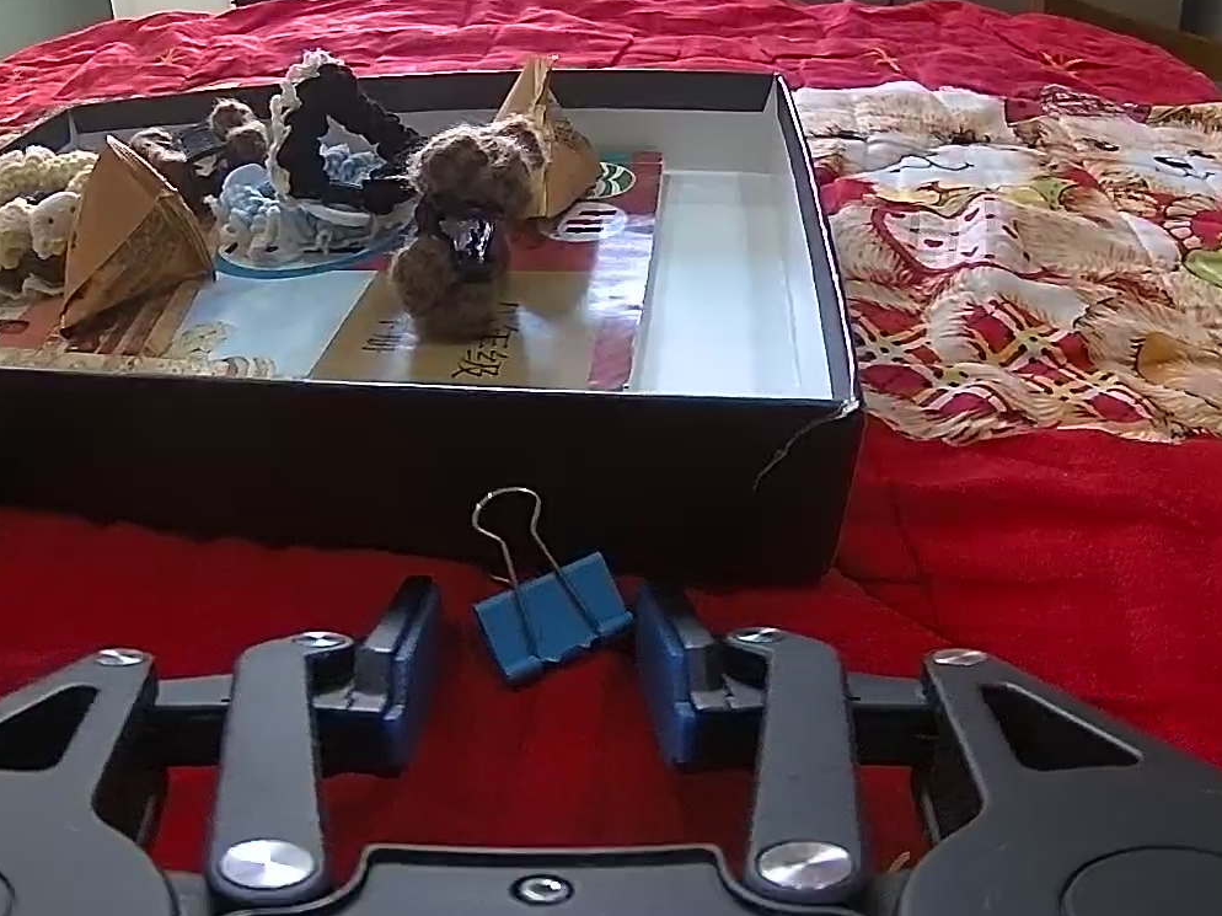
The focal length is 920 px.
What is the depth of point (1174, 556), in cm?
16.4
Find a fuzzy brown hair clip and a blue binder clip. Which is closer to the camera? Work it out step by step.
Fuzzy brown hair clip: at (473, 176), depth ≈ 23.0 cm
Blue binder clip: at (569, 609), depth ≈ 15.3 cm
Compare the depths: 15.3 < 23.0
Answer: blue binder clip
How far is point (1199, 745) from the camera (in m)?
0.125
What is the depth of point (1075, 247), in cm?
28.2
